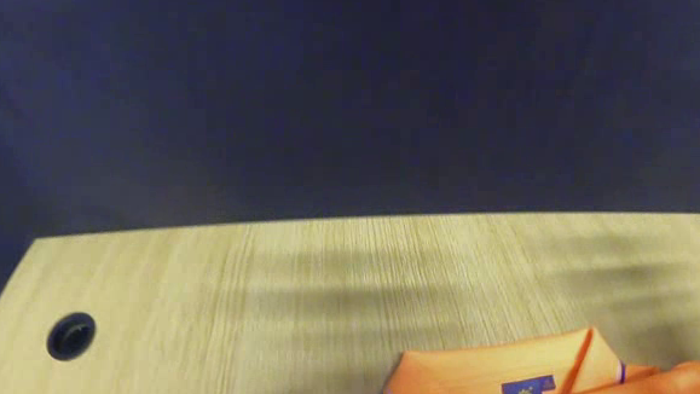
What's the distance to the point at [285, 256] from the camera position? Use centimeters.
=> From where the picture was taken, the point at [285, 256] is about 34.6 centimeters away.
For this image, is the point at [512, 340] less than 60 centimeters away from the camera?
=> yes
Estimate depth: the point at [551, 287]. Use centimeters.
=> The point at [551, 287] lies at roughly 29.4 centimeters from the camera.
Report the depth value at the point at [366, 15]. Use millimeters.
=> The camera is separated from the point at [366, 15] by 251 millimeters.
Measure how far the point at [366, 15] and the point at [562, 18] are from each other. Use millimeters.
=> In the real scene, the point at [366, 15] and the point at [562, 18] are separated by 154 millimeters, point to point.
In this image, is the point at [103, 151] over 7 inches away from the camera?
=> yes
